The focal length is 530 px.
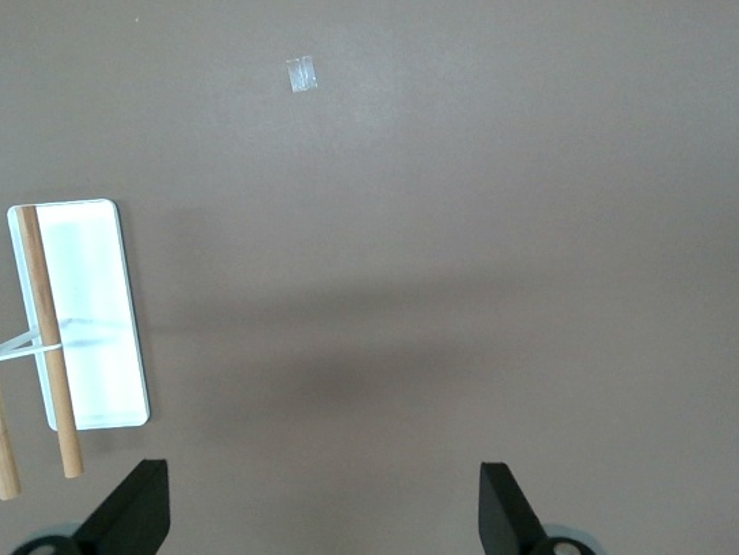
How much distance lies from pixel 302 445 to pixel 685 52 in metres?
0.550

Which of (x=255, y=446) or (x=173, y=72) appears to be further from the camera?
(x=255, y=446)

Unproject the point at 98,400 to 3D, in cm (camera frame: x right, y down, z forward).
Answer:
(-28.8, 13.1, 55.3)

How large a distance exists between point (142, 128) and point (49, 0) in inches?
5.51

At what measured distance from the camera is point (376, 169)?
0.518 metres

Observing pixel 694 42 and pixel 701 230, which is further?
pixel 701 230

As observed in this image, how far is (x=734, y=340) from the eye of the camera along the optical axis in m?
0.562

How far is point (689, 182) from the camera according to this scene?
52.8cm

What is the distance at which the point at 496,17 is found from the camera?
1.618 ft

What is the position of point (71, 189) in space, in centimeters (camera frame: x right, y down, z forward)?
(-29.6, -8.7, 51.3)

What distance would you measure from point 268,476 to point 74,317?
10.50 inches

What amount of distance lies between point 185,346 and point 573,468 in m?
0.442

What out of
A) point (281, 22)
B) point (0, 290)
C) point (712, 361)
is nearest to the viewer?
point (281, 22)

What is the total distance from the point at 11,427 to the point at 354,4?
1.853 ft

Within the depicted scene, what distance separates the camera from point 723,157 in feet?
1.719

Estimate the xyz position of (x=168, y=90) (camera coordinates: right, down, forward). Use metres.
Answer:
(-0.193, -0.179, 0.498)

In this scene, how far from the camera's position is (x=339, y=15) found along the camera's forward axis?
1.606 feet

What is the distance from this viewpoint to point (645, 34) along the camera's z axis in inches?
19.68

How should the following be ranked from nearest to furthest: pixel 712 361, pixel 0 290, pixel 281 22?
pixel 281 22 < pixel 0 290 < pixel 712 361

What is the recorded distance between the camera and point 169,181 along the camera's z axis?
1.688 feet

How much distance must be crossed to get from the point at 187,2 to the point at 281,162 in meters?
0.170

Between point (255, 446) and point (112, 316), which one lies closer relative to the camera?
point (112, 316)

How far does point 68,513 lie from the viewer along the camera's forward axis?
0.582m
